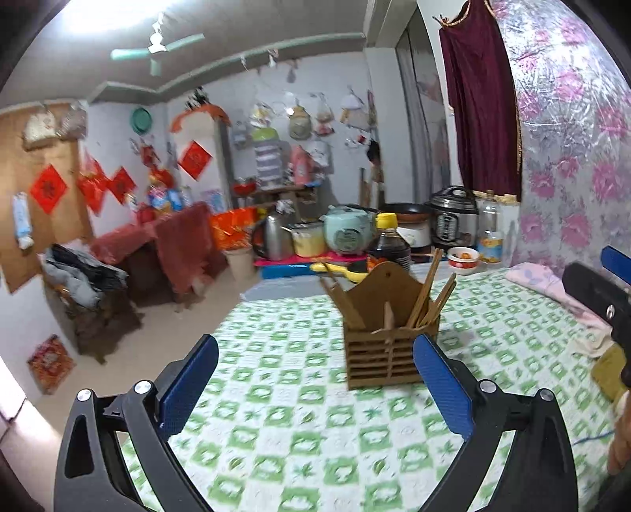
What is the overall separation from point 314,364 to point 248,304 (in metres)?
0.380

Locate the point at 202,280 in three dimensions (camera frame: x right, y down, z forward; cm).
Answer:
(-102.4, 10.8, 201.2)

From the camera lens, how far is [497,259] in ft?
2.366

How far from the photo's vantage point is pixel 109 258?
1360mm

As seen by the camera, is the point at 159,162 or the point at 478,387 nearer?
the point at 478,387

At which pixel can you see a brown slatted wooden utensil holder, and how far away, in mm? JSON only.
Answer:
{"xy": [389, 347], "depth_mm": 333}

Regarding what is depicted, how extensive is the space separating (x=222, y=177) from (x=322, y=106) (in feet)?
4.184

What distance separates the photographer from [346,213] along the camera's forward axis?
1.061m

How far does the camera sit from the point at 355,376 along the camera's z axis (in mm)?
363

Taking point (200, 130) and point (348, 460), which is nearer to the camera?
point (348, 460)

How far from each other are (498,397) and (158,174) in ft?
10.298

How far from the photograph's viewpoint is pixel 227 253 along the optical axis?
2067 mm

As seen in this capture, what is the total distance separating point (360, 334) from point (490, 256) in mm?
714

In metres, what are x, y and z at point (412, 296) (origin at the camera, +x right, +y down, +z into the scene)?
(0.153, 0.046, 0.365)

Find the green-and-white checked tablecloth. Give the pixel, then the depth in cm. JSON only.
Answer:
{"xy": [300, 433], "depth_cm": 28.6}

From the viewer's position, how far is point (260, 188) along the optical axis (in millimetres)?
2181

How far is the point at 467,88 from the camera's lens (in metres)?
0.767

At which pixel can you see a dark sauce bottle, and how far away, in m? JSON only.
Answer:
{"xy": [389, 244], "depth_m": 0.375}

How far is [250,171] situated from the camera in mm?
2460

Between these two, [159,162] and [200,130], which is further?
[159,162]
